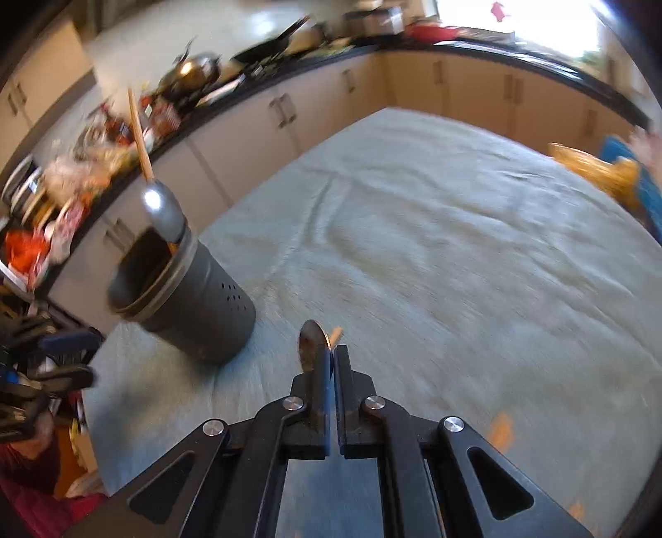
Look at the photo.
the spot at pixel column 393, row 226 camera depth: 22 cm
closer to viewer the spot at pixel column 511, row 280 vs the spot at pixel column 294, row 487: The spot at pixel column 294, row 487
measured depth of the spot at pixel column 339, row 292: 19 cm
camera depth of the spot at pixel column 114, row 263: 67 cm
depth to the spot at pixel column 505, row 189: 21 cm
